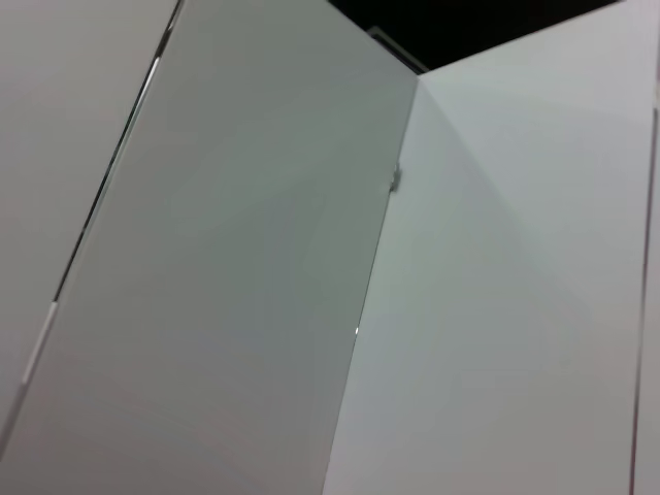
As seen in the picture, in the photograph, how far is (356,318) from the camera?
35.90 inches

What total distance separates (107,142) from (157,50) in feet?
0.46

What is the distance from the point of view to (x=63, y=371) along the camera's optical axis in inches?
26.22

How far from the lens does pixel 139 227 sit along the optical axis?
733mm

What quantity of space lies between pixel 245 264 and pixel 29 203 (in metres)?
0.26

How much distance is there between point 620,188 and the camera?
0.72 metres

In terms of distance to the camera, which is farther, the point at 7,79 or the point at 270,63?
the point at 270,63

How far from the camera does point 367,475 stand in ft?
2.61

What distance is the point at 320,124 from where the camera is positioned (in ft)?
2.98

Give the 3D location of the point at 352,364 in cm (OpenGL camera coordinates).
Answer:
(2.2, -16.4, -88.9)

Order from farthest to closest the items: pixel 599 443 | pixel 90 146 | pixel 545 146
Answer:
1. pixel 545 146
2. pixel 90 146
3. pixel 599 443

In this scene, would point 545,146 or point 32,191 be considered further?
point 545,146

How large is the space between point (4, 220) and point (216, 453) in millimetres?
354

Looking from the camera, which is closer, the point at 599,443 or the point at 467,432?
the point at 599,443

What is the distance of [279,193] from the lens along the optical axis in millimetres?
855

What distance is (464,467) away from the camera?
2.326ft

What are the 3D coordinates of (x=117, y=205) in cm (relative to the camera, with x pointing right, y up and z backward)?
(-25.3, 5.0, -72.2)

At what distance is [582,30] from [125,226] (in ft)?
2.15

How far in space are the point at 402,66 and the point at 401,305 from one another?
1.349ft

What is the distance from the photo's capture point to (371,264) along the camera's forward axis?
3.091ft

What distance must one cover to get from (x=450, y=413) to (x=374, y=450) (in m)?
0.12

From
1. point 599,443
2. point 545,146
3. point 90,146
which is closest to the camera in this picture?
point 599,443

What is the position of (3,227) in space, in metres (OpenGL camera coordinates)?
(-0.346, 0.023, -0.654)
